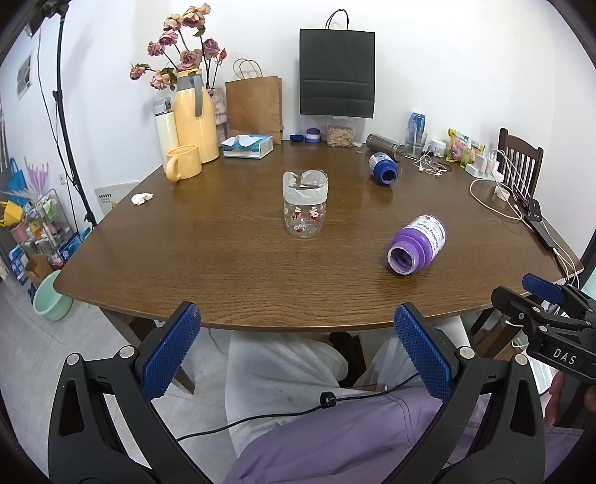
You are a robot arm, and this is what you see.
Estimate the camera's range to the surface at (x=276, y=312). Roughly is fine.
26 centimetres
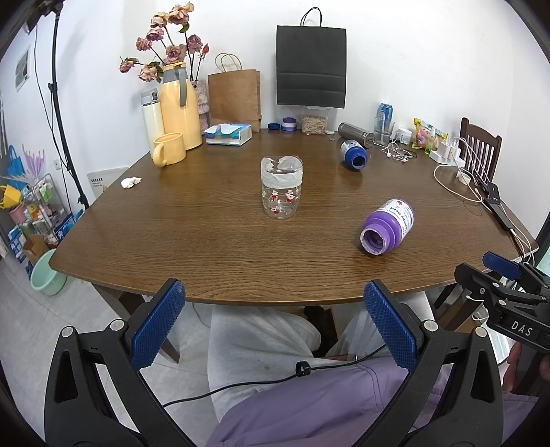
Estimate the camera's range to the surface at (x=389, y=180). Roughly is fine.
49 centimetres
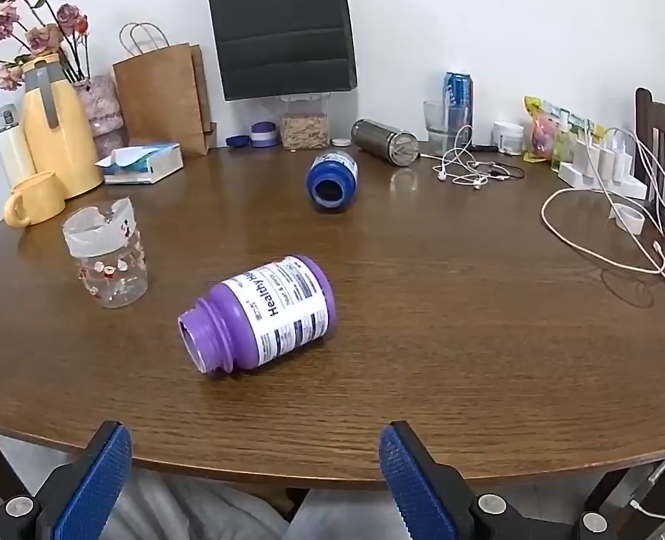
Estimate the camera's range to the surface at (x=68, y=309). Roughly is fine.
33 centimetres
